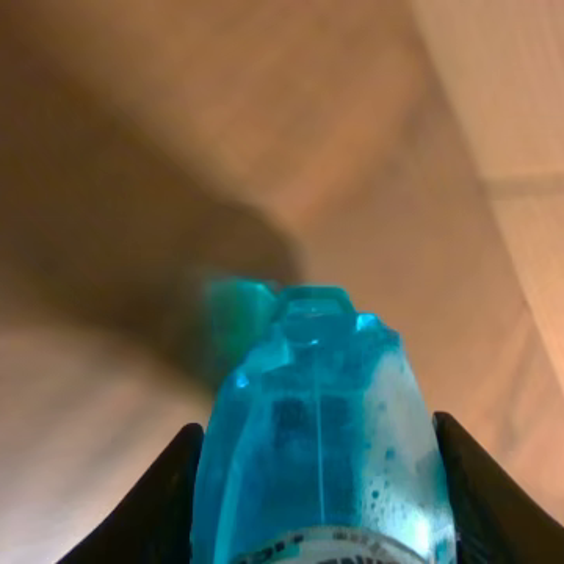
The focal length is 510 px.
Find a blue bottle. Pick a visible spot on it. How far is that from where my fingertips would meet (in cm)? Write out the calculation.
Where the fingertips would meet: at (305, 466), depth ≈ 9.5 cm
Blue bottle: at (320, 491), depth ≈ 6.6 cm
Ahead = object depth − fingertip depth = 6.6 − 9.5 = -2.9 cm
Right of the fingertips ≈ 0.2 cm
Down from the fingertips ≈ -0.7 cm
Straight-line distance = √(ahead² + right² + down²) = √((-2.9)² + 0.2² + (-0.7)²) = 3.0 cm
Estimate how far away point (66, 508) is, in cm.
15.0
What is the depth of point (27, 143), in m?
0.141
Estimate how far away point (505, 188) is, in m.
0.322
